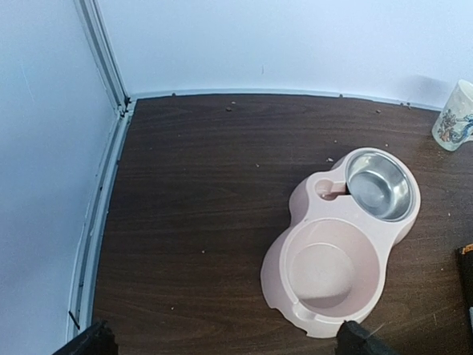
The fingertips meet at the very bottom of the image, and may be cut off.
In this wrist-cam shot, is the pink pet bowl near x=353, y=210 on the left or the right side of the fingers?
right

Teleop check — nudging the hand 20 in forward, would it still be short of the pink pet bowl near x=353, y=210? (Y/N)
N

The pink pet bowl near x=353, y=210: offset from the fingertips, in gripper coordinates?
right by 6.5 in, down by 2.3 in, forward by 9.0 in

